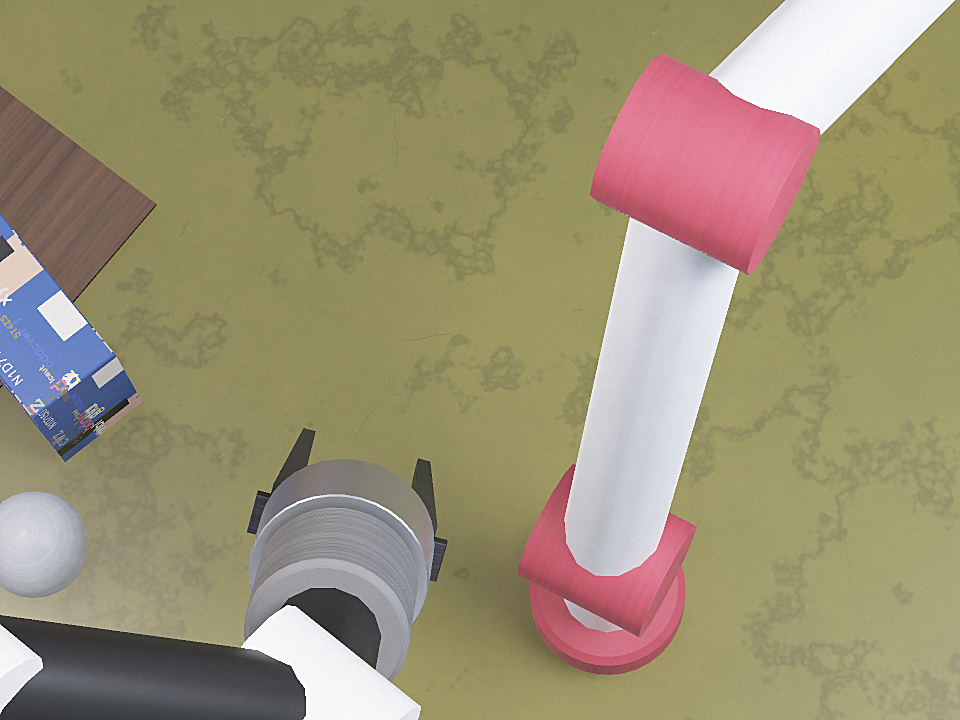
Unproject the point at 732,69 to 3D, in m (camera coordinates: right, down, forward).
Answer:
(0.097, -0.111, 1.112)

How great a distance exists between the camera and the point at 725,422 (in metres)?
1.578

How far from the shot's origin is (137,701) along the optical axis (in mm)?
1106

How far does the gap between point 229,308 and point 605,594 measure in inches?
12.46

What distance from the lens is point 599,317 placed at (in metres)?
1.598

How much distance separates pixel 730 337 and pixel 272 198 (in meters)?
0.268

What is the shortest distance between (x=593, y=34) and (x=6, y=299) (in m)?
0.371

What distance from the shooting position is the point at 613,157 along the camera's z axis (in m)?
1.095

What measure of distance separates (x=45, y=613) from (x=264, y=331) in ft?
0.640

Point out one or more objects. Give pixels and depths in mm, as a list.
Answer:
- ball (40, 544): 1519 mm

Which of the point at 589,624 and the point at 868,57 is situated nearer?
the point at 868,57

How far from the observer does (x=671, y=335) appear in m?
1.189

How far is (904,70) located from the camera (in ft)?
5.352

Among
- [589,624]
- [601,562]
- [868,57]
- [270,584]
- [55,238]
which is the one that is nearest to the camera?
[868,57]

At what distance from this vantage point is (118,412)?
157.9cm

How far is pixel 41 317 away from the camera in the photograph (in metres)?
1.511

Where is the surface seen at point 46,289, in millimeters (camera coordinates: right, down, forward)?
(-226, -37, 1515)

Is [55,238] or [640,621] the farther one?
[55,238]
